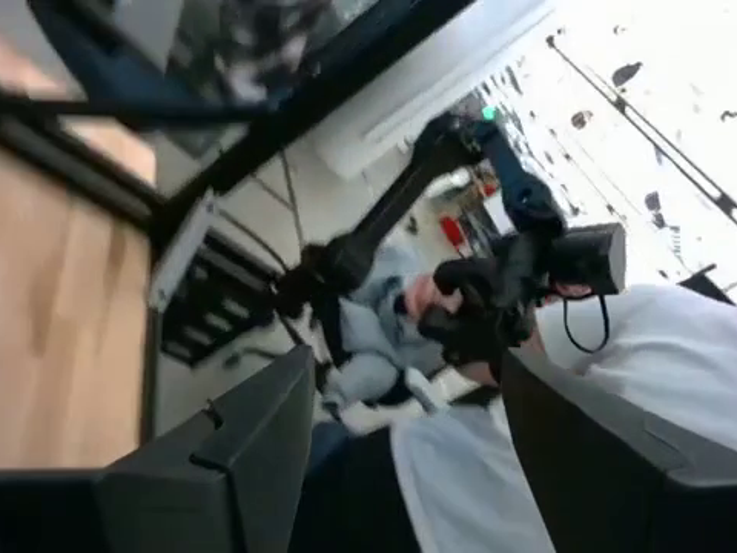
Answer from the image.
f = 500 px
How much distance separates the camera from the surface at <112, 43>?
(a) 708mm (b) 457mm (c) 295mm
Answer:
a
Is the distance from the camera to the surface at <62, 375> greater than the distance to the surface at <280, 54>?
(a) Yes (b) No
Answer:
b
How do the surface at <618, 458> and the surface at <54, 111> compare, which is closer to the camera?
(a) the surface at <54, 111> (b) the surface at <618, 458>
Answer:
b
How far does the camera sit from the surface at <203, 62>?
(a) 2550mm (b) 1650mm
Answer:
b
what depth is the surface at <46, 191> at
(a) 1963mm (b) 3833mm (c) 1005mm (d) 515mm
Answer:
d
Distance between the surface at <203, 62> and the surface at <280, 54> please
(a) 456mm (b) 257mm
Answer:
b
